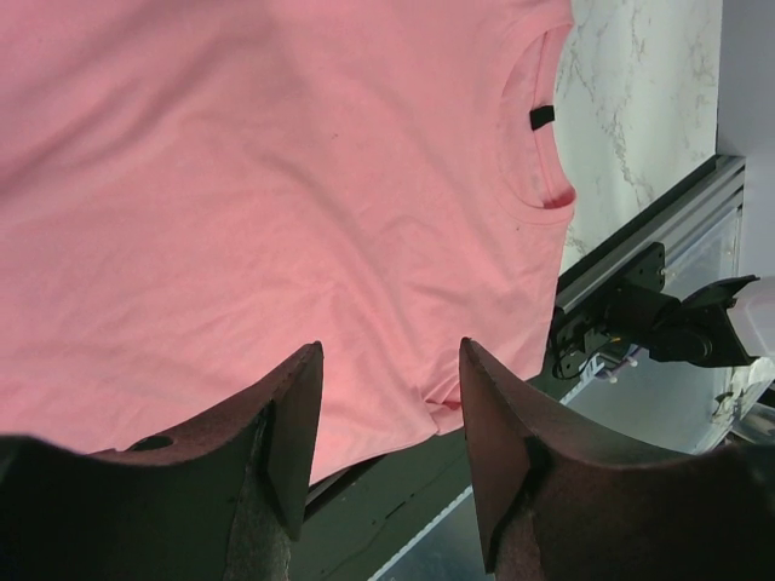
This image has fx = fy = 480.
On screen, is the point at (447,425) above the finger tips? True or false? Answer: False.
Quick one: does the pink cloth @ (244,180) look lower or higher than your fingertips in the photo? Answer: Higher.
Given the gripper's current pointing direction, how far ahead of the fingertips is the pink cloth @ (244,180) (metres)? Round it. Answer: Approximately 0.15 metres.
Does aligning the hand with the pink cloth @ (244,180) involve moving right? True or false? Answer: False.
